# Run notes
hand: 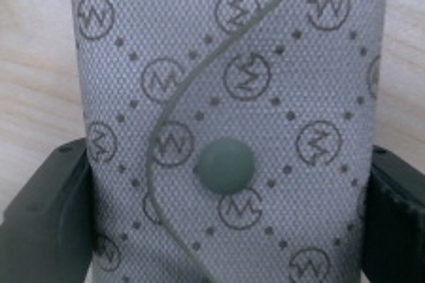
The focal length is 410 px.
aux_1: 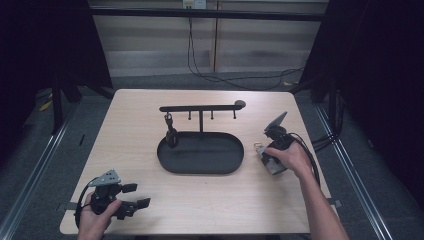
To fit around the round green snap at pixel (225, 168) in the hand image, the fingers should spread 10 millimeters.
